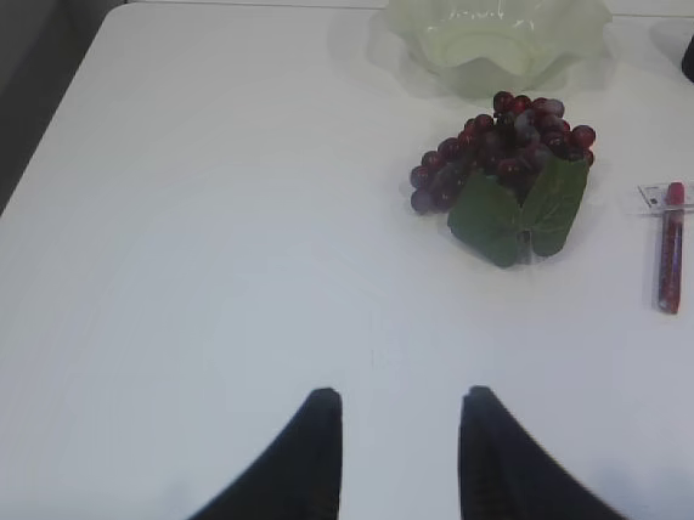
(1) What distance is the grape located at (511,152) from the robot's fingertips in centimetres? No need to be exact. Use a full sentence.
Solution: Measured at the fingertips, my distance to the grape located at (511,152) is 39 cm.
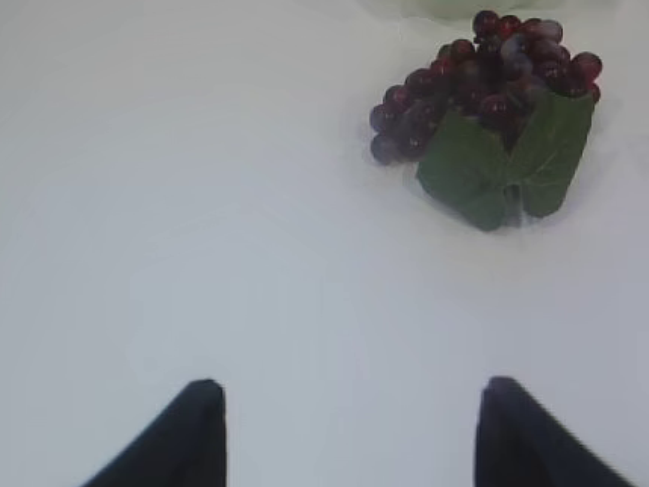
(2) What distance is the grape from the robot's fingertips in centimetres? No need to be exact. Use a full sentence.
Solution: Measured at the fingertips, my distance to the grape is 39 cm.
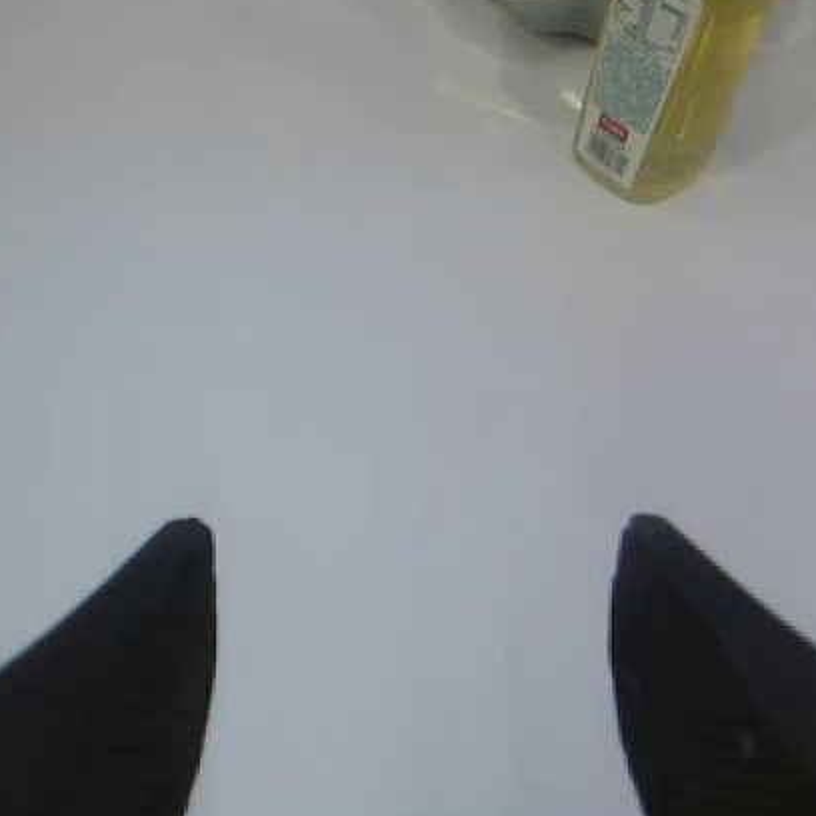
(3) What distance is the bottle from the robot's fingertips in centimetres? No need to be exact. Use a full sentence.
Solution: Measured at the fingertips, my distance to the bottle is 34 cm.
